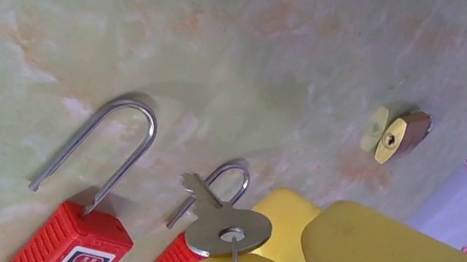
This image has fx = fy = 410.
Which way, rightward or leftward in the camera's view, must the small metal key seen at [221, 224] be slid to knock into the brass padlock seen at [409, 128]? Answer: rightward
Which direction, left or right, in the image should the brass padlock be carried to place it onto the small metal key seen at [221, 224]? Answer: left
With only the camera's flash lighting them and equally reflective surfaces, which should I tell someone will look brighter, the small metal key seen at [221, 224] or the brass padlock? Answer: the small metal key
